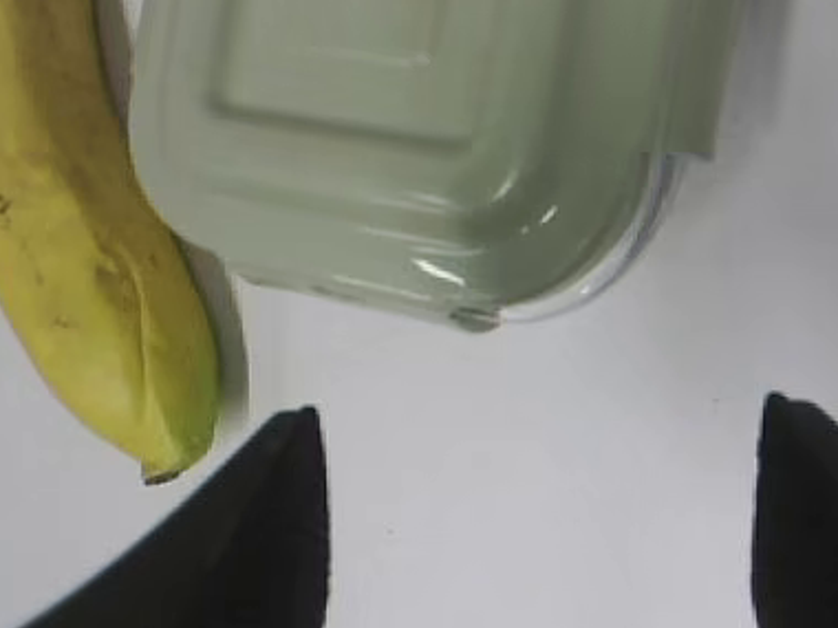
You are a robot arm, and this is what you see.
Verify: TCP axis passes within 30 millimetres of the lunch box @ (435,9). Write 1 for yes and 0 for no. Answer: 0
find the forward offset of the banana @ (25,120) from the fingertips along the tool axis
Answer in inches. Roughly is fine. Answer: 5
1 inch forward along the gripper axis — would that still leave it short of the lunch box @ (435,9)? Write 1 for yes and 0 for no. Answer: 1
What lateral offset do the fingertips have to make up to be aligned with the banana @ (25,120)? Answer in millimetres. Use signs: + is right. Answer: -112
